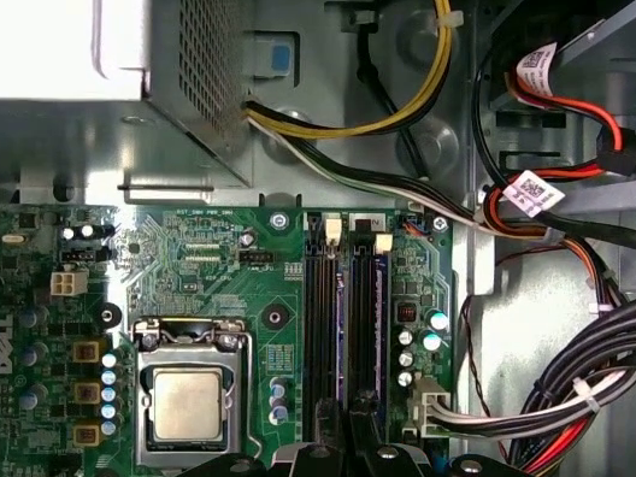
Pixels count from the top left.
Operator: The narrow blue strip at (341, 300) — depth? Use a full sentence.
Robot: From where the picture was taken, the narrow blue strip at (341, 300) is about 21.0 cm away.
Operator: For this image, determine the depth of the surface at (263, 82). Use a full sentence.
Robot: The distance from the camera to the surface at (263, 82) is 22.6 cm.
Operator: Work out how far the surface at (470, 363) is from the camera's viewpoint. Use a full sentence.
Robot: From where the picture was taken, the surface at (470, 363) is about 22.3 cm away.
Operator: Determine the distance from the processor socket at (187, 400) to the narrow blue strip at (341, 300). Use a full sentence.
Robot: The Euclidean distance from the processor socket at (187, 400) to the narrow blue strip at (341, 300) measures 8.0 cm.
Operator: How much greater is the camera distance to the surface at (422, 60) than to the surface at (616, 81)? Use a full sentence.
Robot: The depth of the surface at (422, 60) exceeds that of the surface at (616, 81) by 5.1 cm.
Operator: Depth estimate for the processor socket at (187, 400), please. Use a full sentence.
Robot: Looking through the camera, the processor socket at (187, 400) is about 20.9 cm away.
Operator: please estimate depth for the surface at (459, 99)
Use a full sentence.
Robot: The camera sees the surface at (459, 99) at a depth of 22.8 cm.
